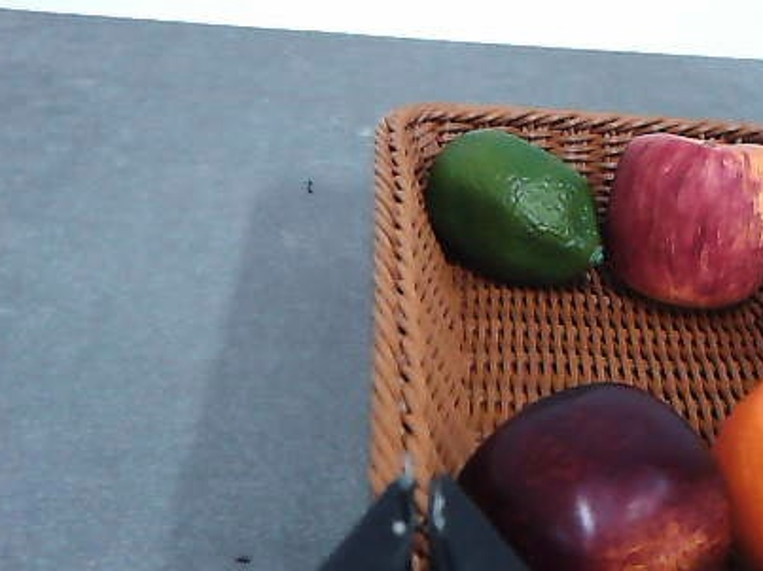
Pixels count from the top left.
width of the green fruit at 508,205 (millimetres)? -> Maybe 57 mm.
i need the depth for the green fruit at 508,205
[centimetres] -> The green fruit at 508,205 sits about 34.9 cm away.
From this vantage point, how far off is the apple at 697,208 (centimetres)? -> I'd say 33.0 cm.
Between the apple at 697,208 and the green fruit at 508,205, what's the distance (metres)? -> Just about 0.073 m.
